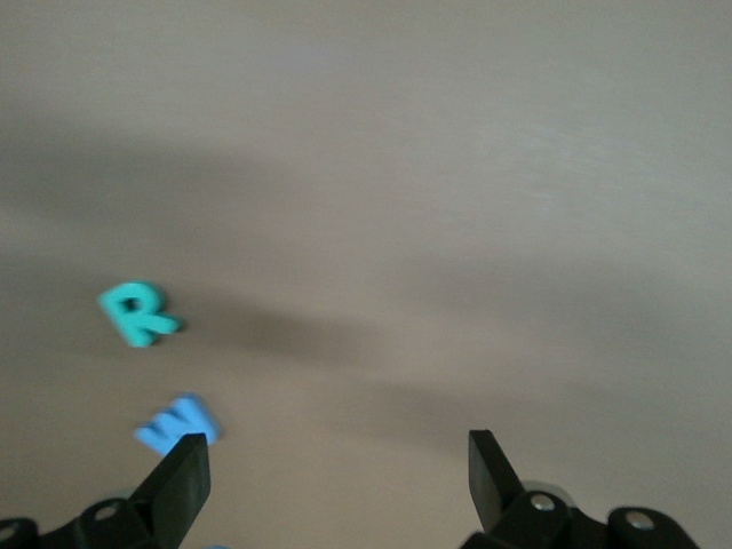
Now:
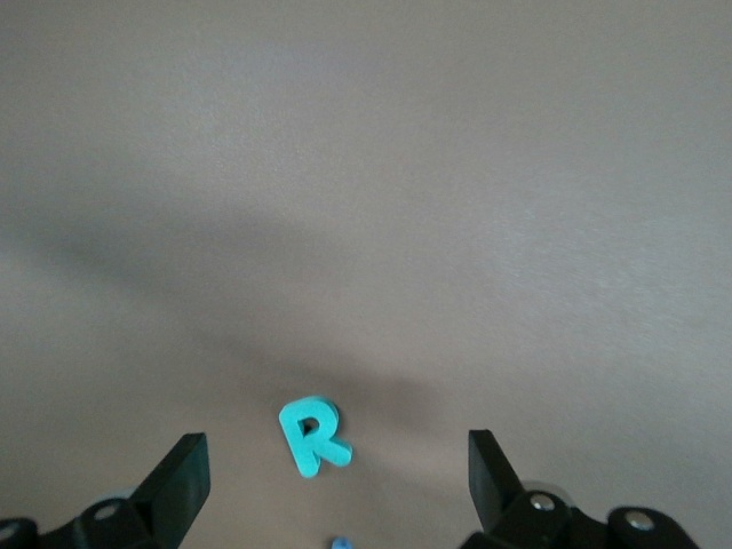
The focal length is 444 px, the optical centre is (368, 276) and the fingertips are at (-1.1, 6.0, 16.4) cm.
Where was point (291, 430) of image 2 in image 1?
[111, 309]
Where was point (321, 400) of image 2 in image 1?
[146, 284]
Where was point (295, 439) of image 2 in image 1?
[116, 316]
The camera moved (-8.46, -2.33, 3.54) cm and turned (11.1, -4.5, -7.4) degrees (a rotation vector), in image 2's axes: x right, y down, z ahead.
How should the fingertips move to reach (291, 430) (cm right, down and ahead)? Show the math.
In image 1: (111, 309)
Lens distortion: small
With the camera's turn undone = (111, 309) rotated by (-11.1, 4.5, 7.4) degrees = (142, 363)
Disparity in x = 142 - 291 = -149 px
Pixels from centre = 142 - 368 = -226 px
Depth = (focal length · move right - pixels from centre · move ahead) / disparity = (444 · (-8.46) - (-226) · 3.54) / (-149) = (-3756.24 - (-800.04)) / (-149) = -2956.2 / (-149) = 19.8 cm
Right of the camera = (x - centre x) · depth / focal length = (291 - 368) · 19.8 / 444 = -3.4 cm
Down from the camera = (y - centre y) · depth / focal length = (430 - 276) · 19.8 / 444 = 6.9 cm
Offset = (right, down, depth) - fingertips = (-3.4, 6.9, 19.8) - (-1.1, 6.0, 16.4) = (-2.3, 0.9, 3.4) cm
Between the fingers? no
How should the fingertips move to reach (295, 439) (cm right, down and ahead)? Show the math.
In image 1: (116, 316)
Lens distortion: small
With the camera's turn undone = (116, 316) rotated by (-11.1, 4.5, 7.4) degrees = (145, 371)
Disparity in x = 145 - 295 = -150 px
Pixels from centre = 145 - 368 = -223 px
Depth = (focal length · move right - pixels from centre · move ahead) / disparity = (444 · (-8.46) - (-223) · 3.54) / (-150) = (-3756.24 - (-789.42)) / (-150) = -2966.82 / (-150) = 19.8 cm
Right of the camera = (x - centre x) · depth / focal length = (295 - 368) · 19.8 / 444 = -3.3 cm
Down from the camera = (y - centre y) · depth / focal length = (439 - 276) · 19.8 / 444 = 7.3 cm
Offset = (right, down, depth) - fingertips = (-3.3, 7.3, 19.8) - (-1.1, 6.0, 16.4) = (-2.2, 1.3, 3.4) cm
Between the fingers? no
